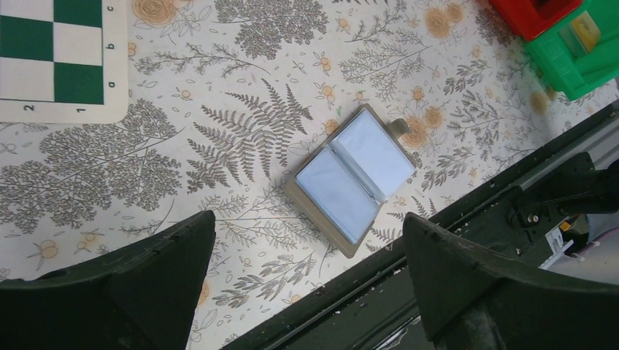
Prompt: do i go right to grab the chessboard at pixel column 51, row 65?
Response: No.

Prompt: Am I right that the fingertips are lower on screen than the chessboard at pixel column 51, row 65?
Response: Yes.

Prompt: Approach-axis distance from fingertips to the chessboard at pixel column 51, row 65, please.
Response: ~16.9 cm.

